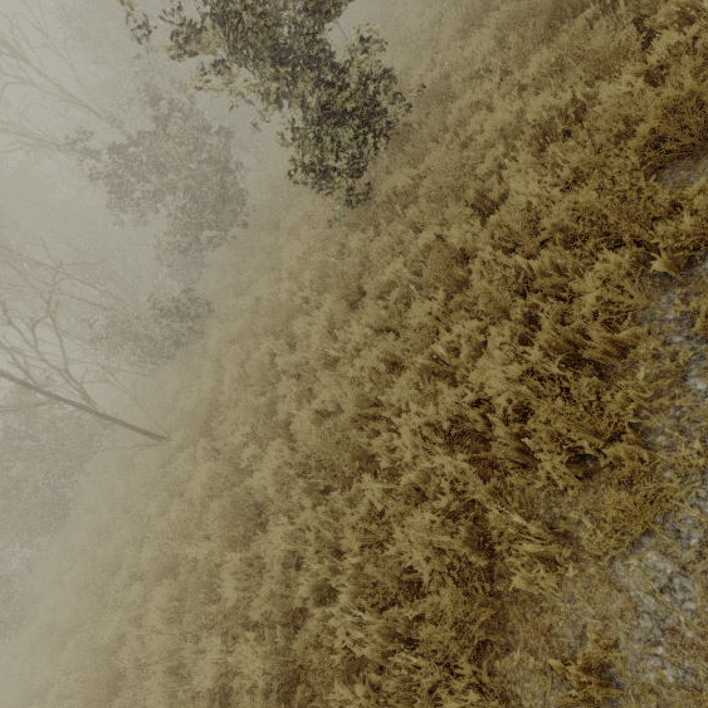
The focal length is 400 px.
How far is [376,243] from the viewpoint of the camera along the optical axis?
6835mm

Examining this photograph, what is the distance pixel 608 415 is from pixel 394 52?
43.7ft

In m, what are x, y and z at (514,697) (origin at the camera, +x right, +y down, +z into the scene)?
(1.08, 2.30, 2.56)

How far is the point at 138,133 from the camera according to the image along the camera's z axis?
13398 mm

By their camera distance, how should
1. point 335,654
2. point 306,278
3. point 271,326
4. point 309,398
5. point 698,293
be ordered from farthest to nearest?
1. point 271,326
2. point 306,278
3. point 309,398
4. point 335,654
5. point 698,293

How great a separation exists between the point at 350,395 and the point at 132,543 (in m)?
8.25

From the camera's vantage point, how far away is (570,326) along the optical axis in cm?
343

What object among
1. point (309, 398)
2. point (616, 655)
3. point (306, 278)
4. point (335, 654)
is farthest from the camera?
point (306, 278)

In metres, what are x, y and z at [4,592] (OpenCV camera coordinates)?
(-11.07, 7.61, 12.92)

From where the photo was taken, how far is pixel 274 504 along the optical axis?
5.36m

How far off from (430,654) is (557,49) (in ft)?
22.7

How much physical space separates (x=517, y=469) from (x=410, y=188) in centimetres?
532

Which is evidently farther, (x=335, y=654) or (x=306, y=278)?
(x=306, y=278)

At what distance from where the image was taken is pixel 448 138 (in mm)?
7108

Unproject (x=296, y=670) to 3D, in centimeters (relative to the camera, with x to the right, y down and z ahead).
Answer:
(-62, 343, 423)

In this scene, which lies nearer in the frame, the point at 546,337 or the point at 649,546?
the point at 649,546

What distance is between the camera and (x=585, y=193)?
12.2 feet

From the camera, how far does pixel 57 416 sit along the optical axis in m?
15.6

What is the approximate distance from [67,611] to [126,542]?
2463 mm

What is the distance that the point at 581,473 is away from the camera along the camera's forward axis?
2911 millimetres

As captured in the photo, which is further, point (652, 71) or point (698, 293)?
point (652, 71)

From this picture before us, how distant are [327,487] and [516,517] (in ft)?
9.91

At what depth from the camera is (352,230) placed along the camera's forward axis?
875 centimetres
